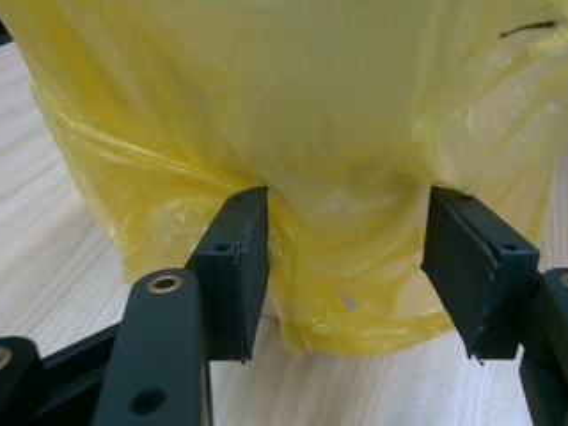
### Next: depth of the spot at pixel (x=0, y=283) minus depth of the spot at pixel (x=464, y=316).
11 cm.

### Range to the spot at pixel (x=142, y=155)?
12 cm.

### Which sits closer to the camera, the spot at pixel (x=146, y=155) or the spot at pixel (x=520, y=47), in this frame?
The spot at pixel (x=520, y=47).

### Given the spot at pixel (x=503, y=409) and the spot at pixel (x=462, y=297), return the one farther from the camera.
The spot at pixel (x=503, y=409).

